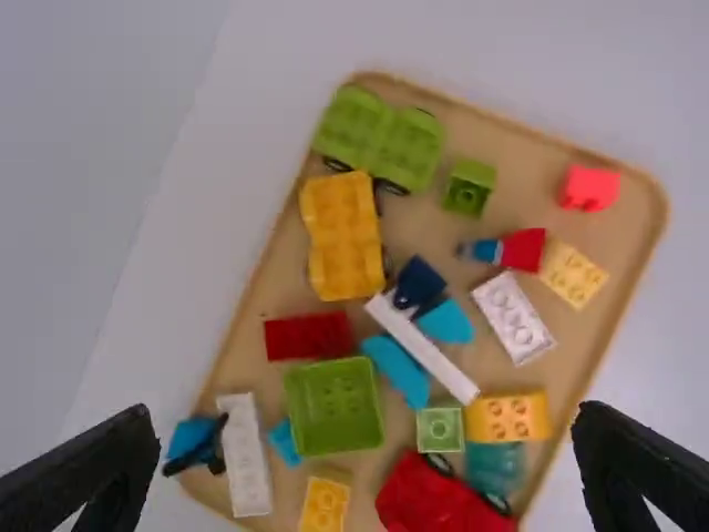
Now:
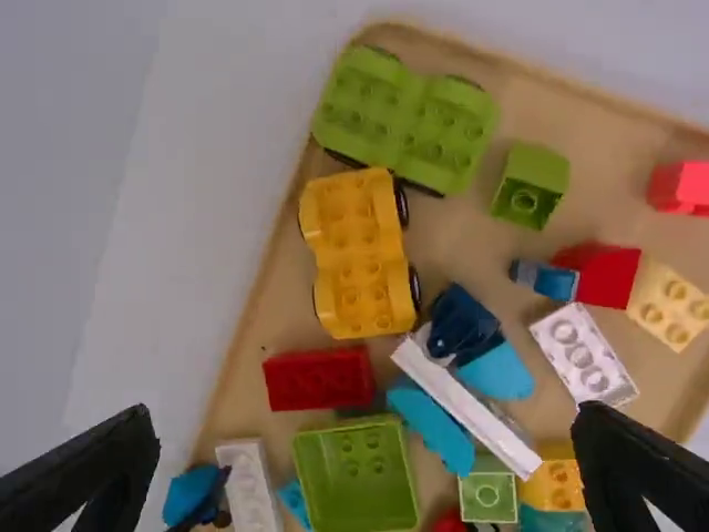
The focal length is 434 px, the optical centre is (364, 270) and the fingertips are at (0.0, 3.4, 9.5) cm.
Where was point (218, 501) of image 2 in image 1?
[215, 448]
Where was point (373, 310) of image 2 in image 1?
[354, 278]
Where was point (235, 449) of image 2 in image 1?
[231, 401]
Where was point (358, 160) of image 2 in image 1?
[346, 164]
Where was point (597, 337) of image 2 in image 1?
[524, 302]
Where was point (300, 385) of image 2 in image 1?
[293, 338]
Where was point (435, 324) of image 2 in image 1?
[400, 284]
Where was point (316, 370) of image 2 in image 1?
[306, 326]
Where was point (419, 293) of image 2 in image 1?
[388, 266]
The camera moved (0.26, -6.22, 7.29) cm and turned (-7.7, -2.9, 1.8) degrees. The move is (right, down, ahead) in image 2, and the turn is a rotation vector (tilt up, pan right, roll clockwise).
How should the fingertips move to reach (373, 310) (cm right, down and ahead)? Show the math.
In image 1: (354, 278)
Lens distortion: small
With the camera's turn undone = (354, 278) rotated by (7.7, 2.9, -1.8) degrees = (375, 219)
Parallax in y = 219 - 310 = -91 px
Pixels from centre = 219 - 270 = -51 px
Depth = (focal length * move down - pixels from centre * move ahead) / parallax = (434 * (-6.22) - (-51) * 7.29) / (-91) = (-2699.48 - (-371.79)) / (-91) = -2327.69 / (-91) = 25.6 cm
Right of the camera = (x - centre x) * depth / focal length = (373 - 364) * 25.6 / 434 = 0.5 cm
Down from the camera = (y - centre y) * depth / focal length = (310 - 270) * 25.6 / 434 = 2.4 cm
From the fingertips = (right, down, depth) - fingertips = (0.5, 2.4, 25.6) - (0.0, 3.4, 9.5) = (0.5, -1.0, 16.1) cm
Between the fingers? no
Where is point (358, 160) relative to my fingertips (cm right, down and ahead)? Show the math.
In image 1: (346, 164)
Lens distortion: small
With the camera's turn undone = (346, 164) rotated by (7.7, 2.9, -1.8) degrees = (363, 100)
Parallax in y = 100 - 160 = -60 px
Pixels from centre = 100 - 270 = -170 px
Depth = (focal length * move down - pixels from centre * move ahead) / parallax = (434 * (-6.22) - (-170) * 7.29) / (-60) = (-2699.48 - (-1239.3)) / (-60) = -1460.18 / (-60) = 24.3 cm
Right of the camera = (x - centre x) * depth / focal length = (358 - 364) * 24.3 / 434 = -0.3 cm
Down from the camera = (y - centre y) * depth / focal length = (160 - 270) * 24.3 / 434 = -6.2 cm
From the fingertips = (right, down, depth) - fingertips = (-0.3, -6.2, 24.3) - (0.0, 3.4, 9.5) = (-0.3, -9.6, 14.8) cm
Between the fingers? no
